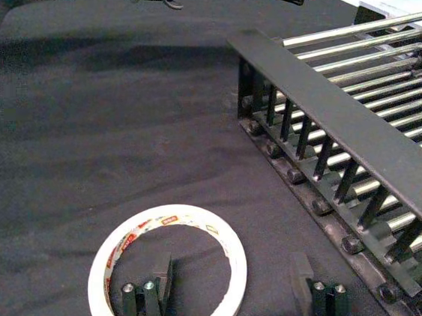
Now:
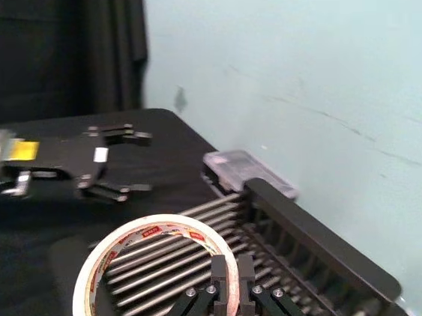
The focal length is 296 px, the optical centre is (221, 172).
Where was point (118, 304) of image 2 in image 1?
[291, 126]
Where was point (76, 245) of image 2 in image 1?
[256, 35]
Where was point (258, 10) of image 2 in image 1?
out of view
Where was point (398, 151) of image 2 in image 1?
out of view
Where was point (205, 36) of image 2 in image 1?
out of view
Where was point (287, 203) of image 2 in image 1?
out of view
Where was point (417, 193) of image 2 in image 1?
out of view
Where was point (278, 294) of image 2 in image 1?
on the gripper
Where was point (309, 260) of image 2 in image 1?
out of view
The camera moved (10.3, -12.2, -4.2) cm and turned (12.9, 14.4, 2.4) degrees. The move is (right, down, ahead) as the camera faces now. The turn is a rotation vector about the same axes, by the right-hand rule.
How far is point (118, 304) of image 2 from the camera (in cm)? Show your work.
In image 1: (291, 126)
Lens distortion: small
With the camera's turn undone = (291, 126) rotated by (-12.9, -14.4, -2.4) degrees = (214, 192)
Disparity in y = 192 - 304 = -112 px
Pixels from centre = 192 - 172 = 20 px
Depth = (focal length × move down - pixels from centre × move ahead) / disparity = (296 × (-12.2) - 20 × (-4.2)) / (-112) = (-3611.2 - (-84)) / (-112) = -3527.2 / (-112) = 31.5 cm
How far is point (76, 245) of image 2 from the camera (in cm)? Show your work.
In image 1: (256, 35)
Lens distortion: small
With the camera's turn undone = (256, 35) rotated by (-12.9, -14.4, -2.4) degrees = (177, 110)
Disparity in y = 110 - 245 = -135 px
Pixels from centre = 110 - 172 = -62 px
Depth = (focal length × move down - pixels from centre × move ahead) / disparity = (296 × (-12.2) - (-62) × (-4.2)) / (-135) = (-3611.2 - 260.4) / (-135) = -3871.6 / (-135) = 28.7 cm
